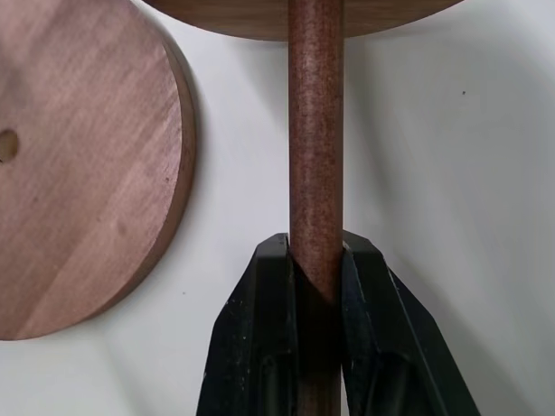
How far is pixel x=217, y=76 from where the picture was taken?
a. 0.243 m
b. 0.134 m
b. 0.134 m

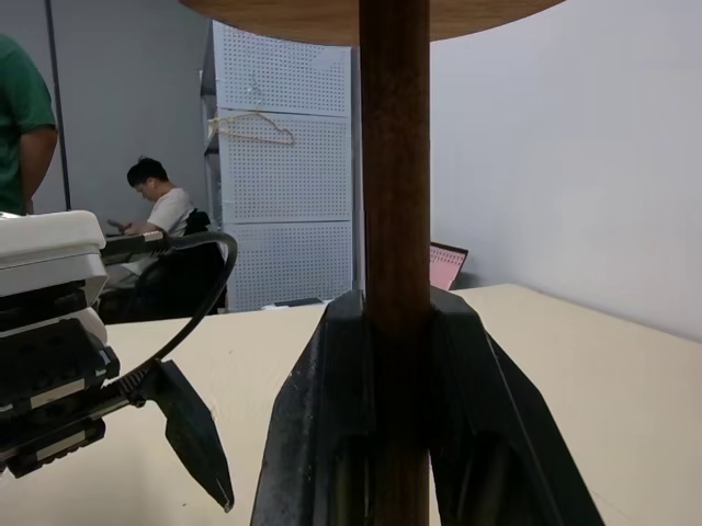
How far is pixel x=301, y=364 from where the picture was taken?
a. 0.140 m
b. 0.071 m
b. 0.071 m

